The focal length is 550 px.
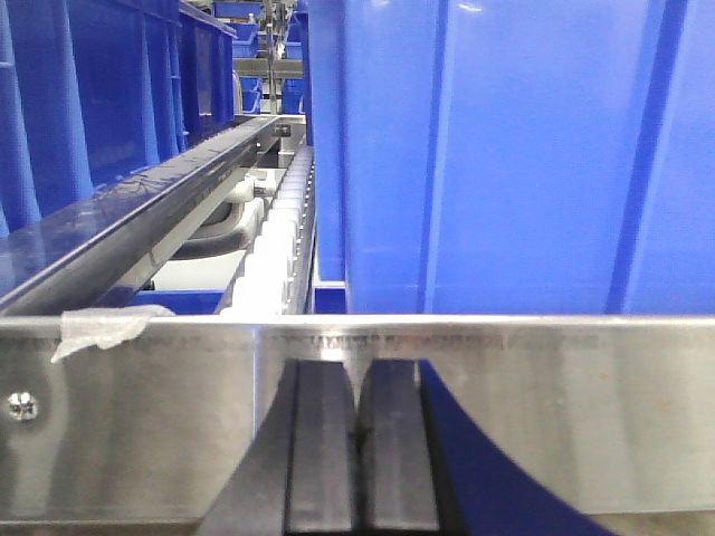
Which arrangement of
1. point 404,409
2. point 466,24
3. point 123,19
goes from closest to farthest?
point 404,409 → point 466,24 → point 123,19

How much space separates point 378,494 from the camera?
79 millimetres

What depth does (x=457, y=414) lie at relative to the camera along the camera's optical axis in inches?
3.68

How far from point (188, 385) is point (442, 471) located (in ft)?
0.392

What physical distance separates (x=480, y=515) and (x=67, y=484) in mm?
157

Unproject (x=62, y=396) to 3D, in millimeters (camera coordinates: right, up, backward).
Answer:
(-92, -46, -173)

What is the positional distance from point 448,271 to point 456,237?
0.045 feet

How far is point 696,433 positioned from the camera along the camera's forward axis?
7.40 inches

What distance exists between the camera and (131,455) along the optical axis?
0.176m

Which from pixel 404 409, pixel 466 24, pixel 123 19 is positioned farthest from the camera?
pixel 123 19

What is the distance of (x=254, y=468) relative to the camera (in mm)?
79

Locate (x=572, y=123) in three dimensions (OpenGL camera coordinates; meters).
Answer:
(0.073, 0.043, -0.190)

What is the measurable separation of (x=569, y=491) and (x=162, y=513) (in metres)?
0.134

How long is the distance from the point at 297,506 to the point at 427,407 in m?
0.030

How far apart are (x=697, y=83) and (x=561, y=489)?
0.468 ft

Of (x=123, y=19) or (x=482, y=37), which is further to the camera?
(x=123, y=19)

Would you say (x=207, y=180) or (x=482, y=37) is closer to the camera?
(x=482, y=37)

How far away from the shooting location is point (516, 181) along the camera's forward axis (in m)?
0.197

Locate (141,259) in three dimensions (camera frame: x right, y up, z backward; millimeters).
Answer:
(-124, -6, -319)

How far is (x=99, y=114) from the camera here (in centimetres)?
36.3

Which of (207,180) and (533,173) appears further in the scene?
(207,180)

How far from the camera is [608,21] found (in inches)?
7.01

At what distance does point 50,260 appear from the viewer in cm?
22.8
